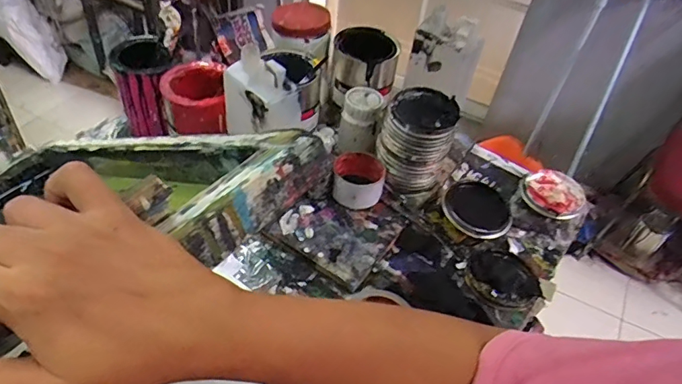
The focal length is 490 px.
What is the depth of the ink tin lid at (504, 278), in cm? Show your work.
Edge pixels: (465, 278), (539, 279)
True size ≈ 10.6 cm
Size in pixels = √((539 - 465)² + (279 - 278)²) = 74 px
Depth = focal length · true size / size in pixels = 490 · 10.6 / 74 = 70.2 cm
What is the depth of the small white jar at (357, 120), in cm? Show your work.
Edge pixels: (368, 87), (352, 152)
True size ≈ 10.9 cm
Size in pixels = √((368 - 352)² + (152 - 87)²) = 67 px
Depth = focal length · true size / size in pixels = 490 · 10.9 / 67 = 79.7 cm
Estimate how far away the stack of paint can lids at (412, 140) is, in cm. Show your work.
Edge pixels: (431, 88), (399, 192)
True size ≈ 16.5 cm
Size in pixels = √((431 - 399)² + (192 - 88)²) = 109 px
Depth = focal length · true size / size in pixels = 490 · 16.5 / 109 = 74.2 cm
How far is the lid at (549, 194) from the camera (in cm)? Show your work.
Edge pixels: (521, 194), (585, 194)
True size ≈ 10.6 cm
Size in pixels = 585 - 521 = 64 px
Depth = focal length · true size / size in pixels = 490 · 10.6 / 64 = 81.2 cm
